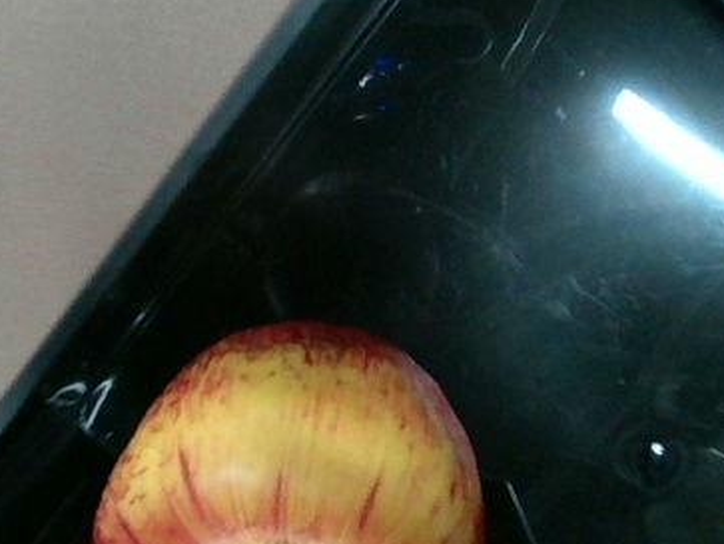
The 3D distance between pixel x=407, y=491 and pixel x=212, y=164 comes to 6 centimeters.
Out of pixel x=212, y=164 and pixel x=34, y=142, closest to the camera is pixel x=212, y=164.
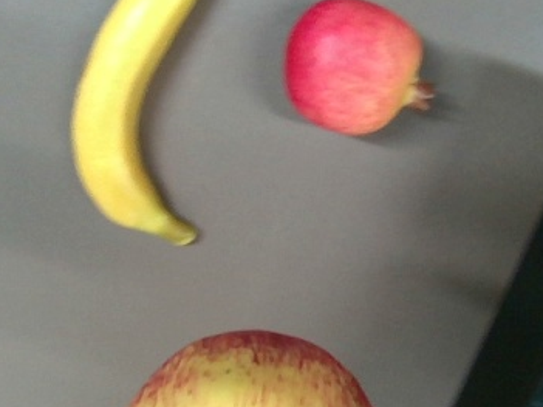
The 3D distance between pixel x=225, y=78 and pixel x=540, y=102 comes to 20 centimeters.
